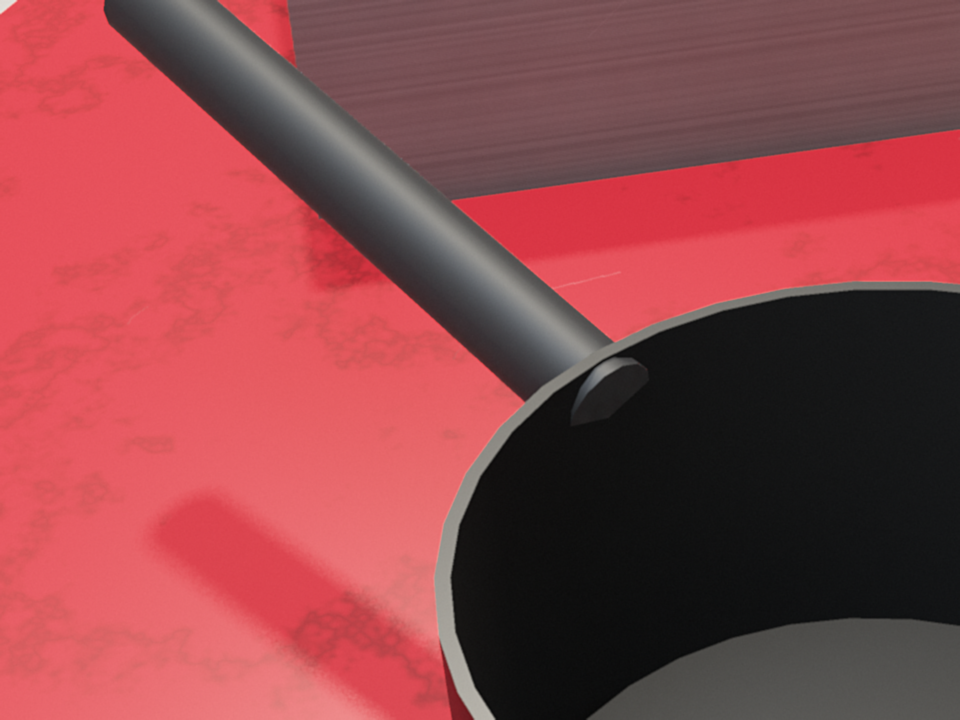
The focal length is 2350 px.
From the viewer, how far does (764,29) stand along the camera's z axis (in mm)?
676

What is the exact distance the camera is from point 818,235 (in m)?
0.668

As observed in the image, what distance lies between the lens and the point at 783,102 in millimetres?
691

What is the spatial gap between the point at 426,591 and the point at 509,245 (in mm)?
145

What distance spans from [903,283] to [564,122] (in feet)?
0.709

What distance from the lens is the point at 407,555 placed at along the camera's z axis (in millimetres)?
573

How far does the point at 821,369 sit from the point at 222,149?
0.938 ft

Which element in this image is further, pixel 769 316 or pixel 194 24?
pixel 194 24

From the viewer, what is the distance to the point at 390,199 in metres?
0.506

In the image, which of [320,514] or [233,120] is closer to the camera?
[233,120]

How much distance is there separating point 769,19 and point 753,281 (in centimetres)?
7.9

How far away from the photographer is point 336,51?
66.1 cm

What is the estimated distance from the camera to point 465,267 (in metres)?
0.493

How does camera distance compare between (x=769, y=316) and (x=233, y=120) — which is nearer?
(x=769, y=316)

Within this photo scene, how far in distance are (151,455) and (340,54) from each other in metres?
0.130

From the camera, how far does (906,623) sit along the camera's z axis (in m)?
0.535

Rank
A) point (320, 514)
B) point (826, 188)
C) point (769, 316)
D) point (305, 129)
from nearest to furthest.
1. point (769, 316)
2. point (305, 129)
3. point (320, 514)
4. point (826, 188)

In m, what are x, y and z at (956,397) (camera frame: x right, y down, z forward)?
(0.101, 0.008, 0.497)

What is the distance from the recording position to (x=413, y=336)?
644 mm

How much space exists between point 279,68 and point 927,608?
19.1cm

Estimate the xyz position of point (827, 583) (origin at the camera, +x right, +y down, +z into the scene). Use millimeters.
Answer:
(79, 51, 531)

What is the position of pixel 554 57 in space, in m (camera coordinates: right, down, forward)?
(0.021, -0.086, 0.672)

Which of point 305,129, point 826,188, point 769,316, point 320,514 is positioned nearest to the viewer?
point 769,316
